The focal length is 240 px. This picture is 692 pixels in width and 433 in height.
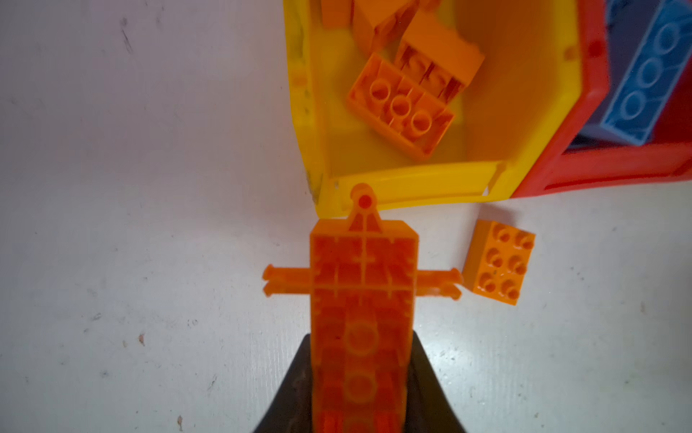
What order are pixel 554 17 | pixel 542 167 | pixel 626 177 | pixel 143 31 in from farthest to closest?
pixel 143 31
pixel 626 177
pixel 542 167
pixel 554 17

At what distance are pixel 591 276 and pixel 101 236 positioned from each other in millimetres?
366

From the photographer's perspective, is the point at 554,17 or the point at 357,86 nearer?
the point at 554,17

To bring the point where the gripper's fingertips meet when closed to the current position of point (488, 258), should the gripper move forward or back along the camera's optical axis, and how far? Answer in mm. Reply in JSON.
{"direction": "forward", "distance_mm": 68}

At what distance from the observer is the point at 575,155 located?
0.136 metres

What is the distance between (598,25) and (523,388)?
0.219m

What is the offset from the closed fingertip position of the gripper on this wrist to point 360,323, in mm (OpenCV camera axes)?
(4, -22, -26)

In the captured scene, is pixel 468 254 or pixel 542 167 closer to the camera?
pixel 542 167

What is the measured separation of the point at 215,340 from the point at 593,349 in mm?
288

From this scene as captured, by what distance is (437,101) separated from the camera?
0.494ft

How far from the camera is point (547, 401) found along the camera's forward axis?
0.188 meters

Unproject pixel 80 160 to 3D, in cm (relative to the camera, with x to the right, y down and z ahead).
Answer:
(-19.0, -3.5, 17.2)

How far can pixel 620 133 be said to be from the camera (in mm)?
133

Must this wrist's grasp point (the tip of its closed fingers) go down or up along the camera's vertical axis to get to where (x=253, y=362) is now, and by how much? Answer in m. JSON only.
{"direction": "down", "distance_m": 0.052}

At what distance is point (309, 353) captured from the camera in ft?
0.240

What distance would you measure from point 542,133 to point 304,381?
0.139 m

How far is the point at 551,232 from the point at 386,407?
189 mm

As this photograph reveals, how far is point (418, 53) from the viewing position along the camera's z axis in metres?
0.148

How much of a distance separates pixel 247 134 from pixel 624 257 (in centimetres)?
29.8

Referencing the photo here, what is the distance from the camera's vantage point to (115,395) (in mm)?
176

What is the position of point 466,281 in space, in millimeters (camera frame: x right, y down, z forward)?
(84, 46, 174)

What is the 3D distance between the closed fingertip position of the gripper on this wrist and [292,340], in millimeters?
101

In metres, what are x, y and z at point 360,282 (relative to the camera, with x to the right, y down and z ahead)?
(0.004, 0.019, 0.070)

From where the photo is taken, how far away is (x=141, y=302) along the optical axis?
175 mm

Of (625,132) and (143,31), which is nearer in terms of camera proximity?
(625,132)

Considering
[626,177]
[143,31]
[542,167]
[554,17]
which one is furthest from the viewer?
[143,31]

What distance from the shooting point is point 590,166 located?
0.466ft
